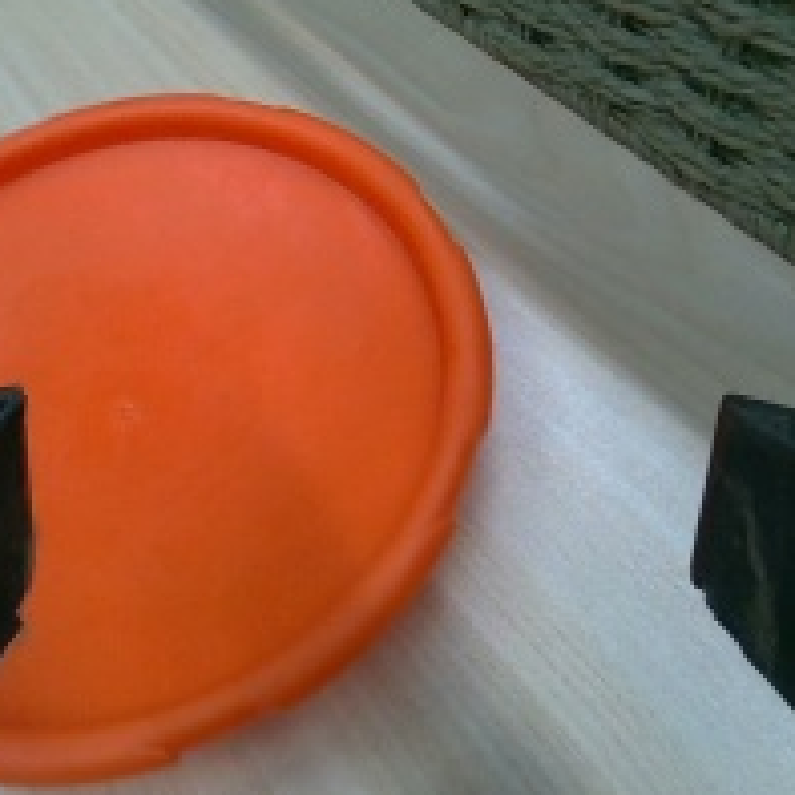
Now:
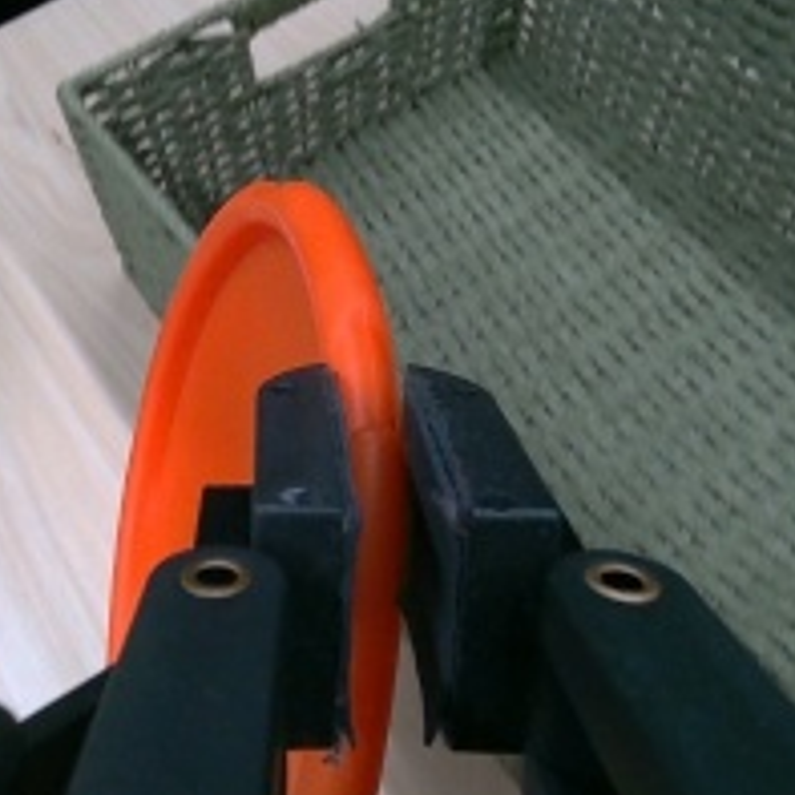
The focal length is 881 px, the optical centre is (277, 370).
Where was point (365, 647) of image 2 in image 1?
on the gripper
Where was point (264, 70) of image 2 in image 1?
out of view
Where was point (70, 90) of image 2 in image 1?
out of view
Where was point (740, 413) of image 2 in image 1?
out of view
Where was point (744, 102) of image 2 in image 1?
out of view
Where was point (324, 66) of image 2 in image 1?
out of view
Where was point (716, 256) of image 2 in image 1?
out of view
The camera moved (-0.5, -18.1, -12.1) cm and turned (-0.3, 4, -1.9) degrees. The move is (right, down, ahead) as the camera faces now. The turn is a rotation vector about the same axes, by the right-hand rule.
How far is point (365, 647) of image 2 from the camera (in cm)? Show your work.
Match in image 1: it moves with the camera, so can't triangulate
Estimated depth ≈ 9.0 cm
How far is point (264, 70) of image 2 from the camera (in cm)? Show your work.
Match in image 1: out of view, so can't triangulate
Estimated depth ≈ 52.2 cm
